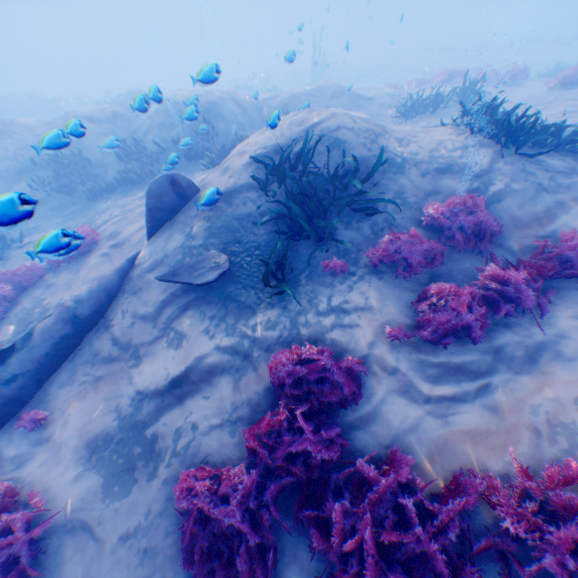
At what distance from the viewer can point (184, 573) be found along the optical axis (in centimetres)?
376

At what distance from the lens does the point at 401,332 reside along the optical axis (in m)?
4.41

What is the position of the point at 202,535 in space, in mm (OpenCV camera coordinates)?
(-1092, 3115, 3658)

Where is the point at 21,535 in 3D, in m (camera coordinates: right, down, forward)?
(-3.55, 3.26, 3.83)

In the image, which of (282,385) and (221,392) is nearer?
(282,385)

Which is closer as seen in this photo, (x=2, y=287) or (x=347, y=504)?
(x=347, y=504)

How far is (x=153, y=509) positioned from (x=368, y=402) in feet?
11.3

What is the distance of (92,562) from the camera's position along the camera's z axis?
3.98m

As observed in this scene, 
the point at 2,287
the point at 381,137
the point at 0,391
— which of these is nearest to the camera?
the point at 0,391

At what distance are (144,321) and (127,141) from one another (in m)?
11.8

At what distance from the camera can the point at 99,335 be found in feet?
20.0

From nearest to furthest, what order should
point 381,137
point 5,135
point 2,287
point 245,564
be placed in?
point 245,564
point 381,137
point 2,287
point 5,135

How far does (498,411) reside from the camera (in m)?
3.74

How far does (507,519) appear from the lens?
2.96 meters

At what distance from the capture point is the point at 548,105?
1199cm

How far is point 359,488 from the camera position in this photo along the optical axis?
3527 millimetres

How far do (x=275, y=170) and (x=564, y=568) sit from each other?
7.37m

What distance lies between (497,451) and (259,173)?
22.2 feet

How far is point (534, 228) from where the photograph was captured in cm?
556

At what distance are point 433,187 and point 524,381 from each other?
4295 millimetres

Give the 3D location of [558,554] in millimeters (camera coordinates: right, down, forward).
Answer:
(2525, 2491, 2707)

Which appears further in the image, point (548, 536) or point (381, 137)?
point (381, 137)

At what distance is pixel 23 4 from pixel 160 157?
75945 millimetres
